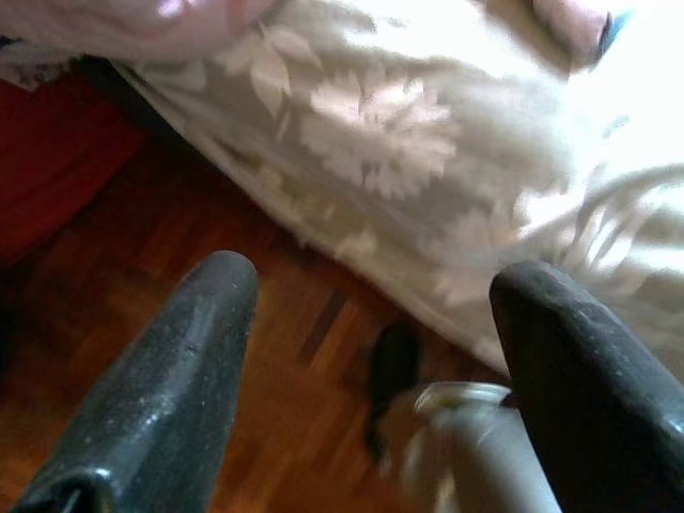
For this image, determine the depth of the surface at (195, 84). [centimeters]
32.4 cm.
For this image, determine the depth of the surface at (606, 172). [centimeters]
27.7 cm.
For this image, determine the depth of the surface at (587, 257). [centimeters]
29.0 cm.
